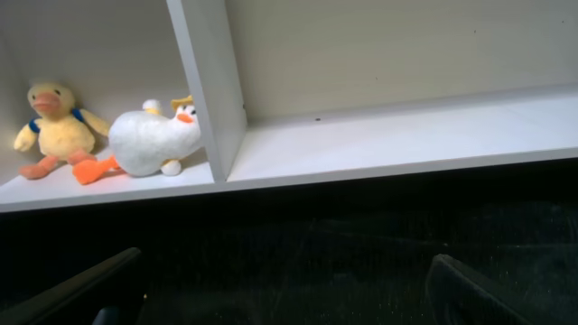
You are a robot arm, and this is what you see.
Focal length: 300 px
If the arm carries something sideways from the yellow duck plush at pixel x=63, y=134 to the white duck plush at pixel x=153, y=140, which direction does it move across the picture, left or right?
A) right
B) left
A

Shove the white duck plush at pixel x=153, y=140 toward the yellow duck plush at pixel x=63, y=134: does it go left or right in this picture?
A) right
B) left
B

